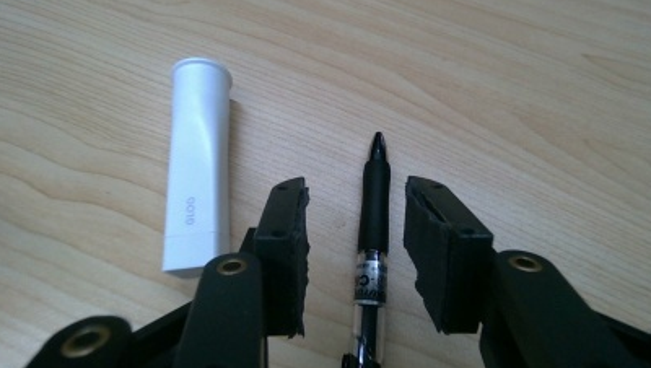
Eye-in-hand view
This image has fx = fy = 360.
Along the camera's viewing axis, the point at (331,280) is 137 millimeters out.
The point at (559,8) sits deeper in the scene than the point at (214,280), by 136 millimeters.
Depth-wise, of the point at (140,227) and the point at (352,119), the nearer is the point at (140,227).
